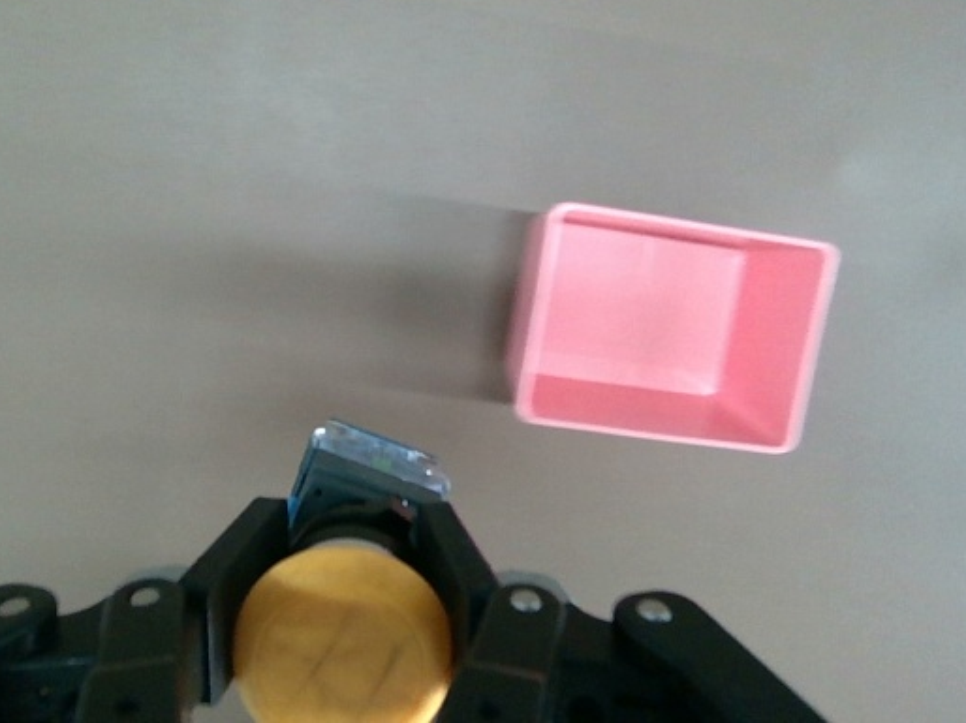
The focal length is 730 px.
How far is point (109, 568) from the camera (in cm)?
42.4
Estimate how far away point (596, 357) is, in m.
0.424
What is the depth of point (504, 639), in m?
0.103
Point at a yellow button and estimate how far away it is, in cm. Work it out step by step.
Location: (344, 633)
Edges: (235, 633), (450, 633)
Span in pixels = 450 - 235 = 215 px
Physical span ~ 3.7 cm
Distance = focal length * physical span / span in pixels = 730 * 3.7 / 215 = 12.6 cm
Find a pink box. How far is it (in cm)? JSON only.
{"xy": [669, 329], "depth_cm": 42.4}
